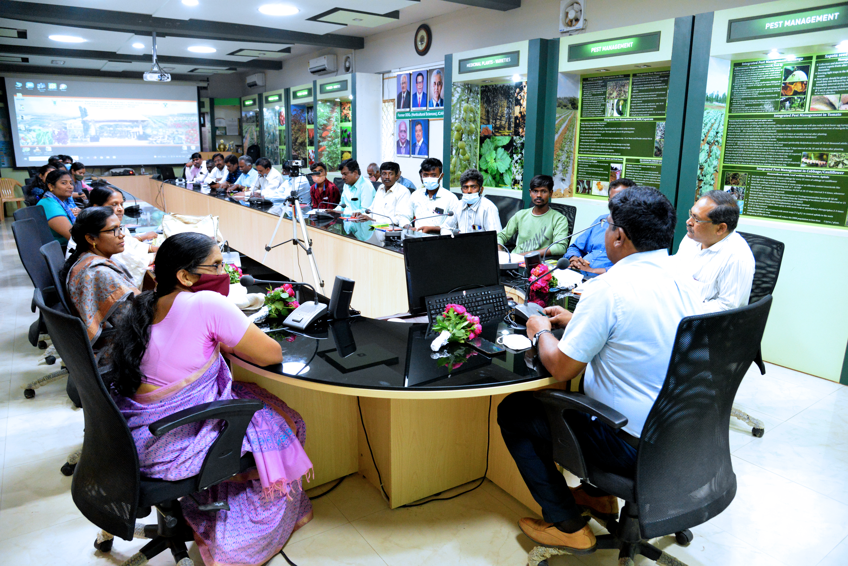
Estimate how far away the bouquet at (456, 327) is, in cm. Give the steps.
Endpoints: (431, 328), (481, 328)
True size ≈ 20.2 cm
Apparent size = 481 − 431 = 50 px
Focal length ≈ 560 px
Distance from the camera = focal length × true size ÷ apparent size = 560 × 20.2 ÷ 50 = 226.2 cm
